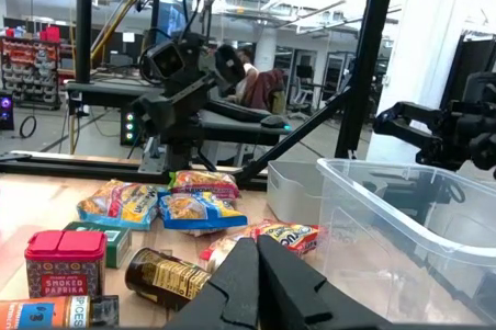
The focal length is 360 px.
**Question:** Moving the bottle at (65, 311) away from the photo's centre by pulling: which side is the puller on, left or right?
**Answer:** Left

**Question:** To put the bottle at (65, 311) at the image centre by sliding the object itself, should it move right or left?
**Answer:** Right

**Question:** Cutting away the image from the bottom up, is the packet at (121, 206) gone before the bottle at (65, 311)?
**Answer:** No

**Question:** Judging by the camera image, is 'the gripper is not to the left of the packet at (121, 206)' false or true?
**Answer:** True

